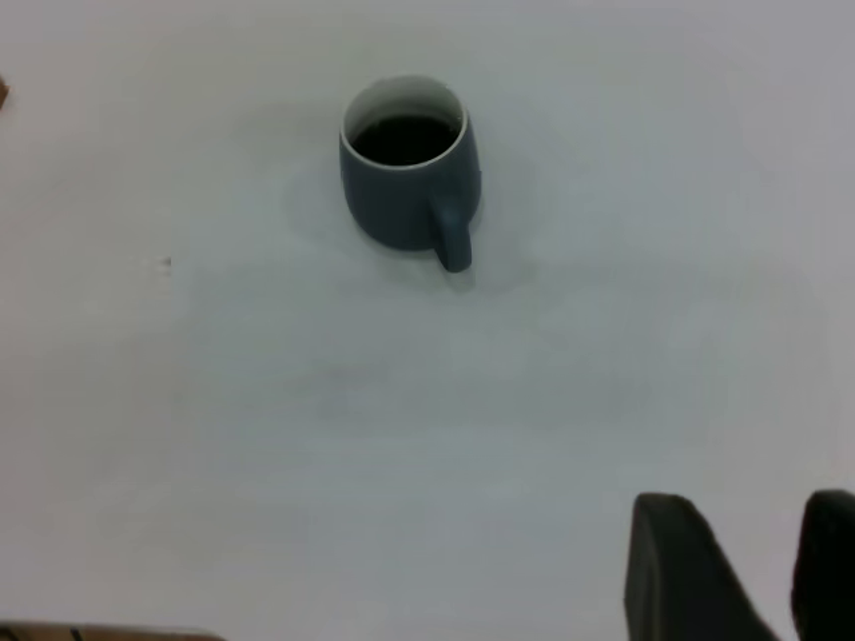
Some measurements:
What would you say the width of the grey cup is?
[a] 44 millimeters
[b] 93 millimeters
b
